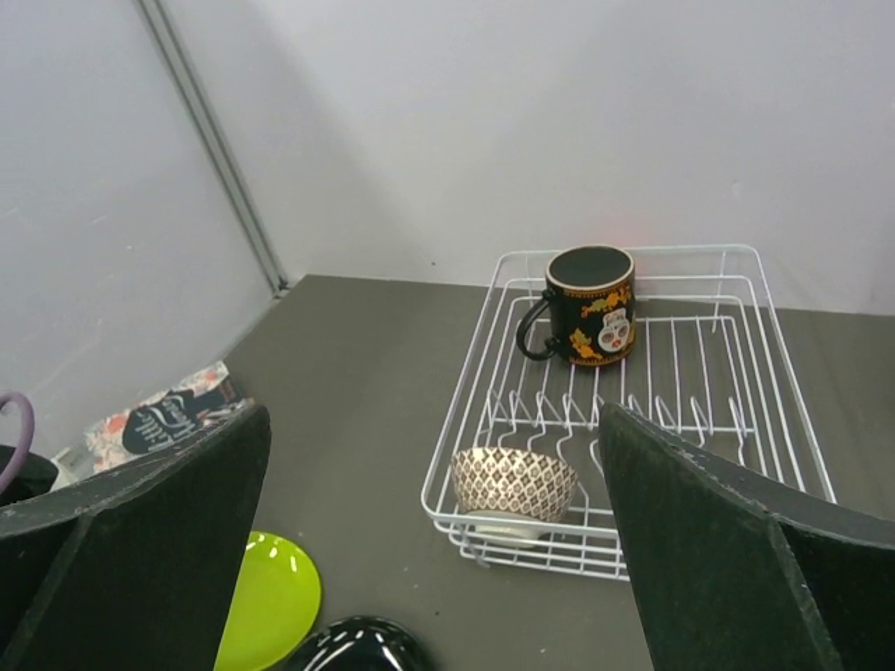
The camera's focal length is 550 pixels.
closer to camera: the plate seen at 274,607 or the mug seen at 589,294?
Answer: The plate
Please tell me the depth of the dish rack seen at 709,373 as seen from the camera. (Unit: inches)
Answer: About 25.4 in
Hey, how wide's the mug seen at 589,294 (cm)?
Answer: About 11.6 cm
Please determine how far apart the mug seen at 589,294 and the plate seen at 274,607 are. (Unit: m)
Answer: About 0.454 m
